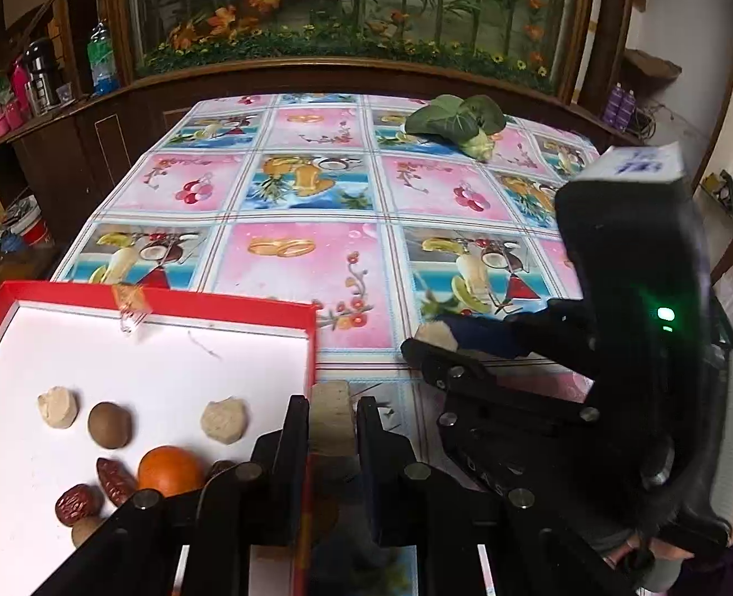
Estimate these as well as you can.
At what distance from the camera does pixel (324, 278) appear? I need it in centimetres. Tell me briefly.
Its depth is about 24.5 centimeters.
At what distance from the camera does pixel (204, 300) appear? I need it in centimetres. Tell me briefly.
Its depth is about 18.4 centimeters.
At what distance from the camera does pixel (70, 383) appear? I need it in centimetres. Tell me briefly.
Its depth is about 14.8 centimeters.
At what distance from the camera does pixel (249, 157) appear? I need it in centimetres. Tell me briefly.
Its depth is about 36.6 centimeters.
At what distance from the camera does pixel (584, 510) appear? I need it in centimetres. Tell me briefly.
Its depth is about 6.7 centimeters.
